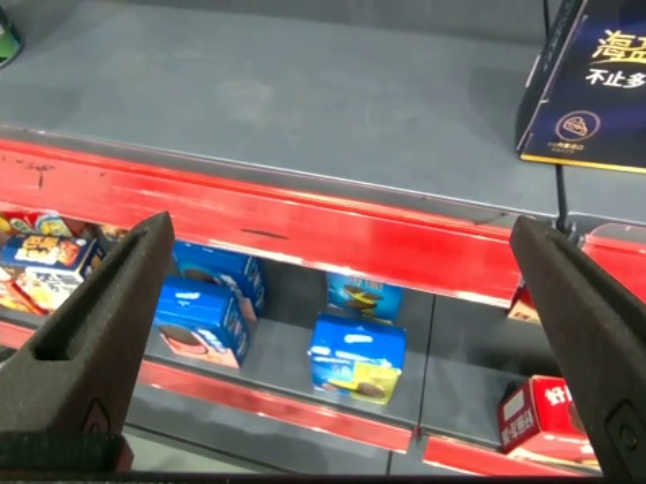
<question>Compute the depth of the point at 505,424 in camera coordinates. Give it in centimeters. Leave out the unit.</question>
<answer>53.3</answer>
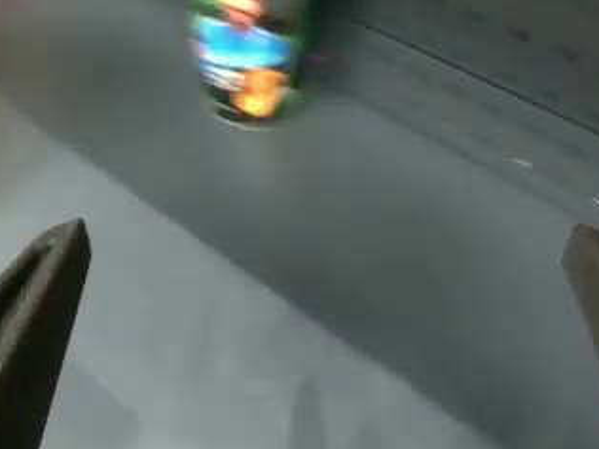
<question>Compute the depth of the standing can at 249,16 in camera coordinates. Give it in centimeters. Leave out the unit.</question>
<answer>35.2</answer>
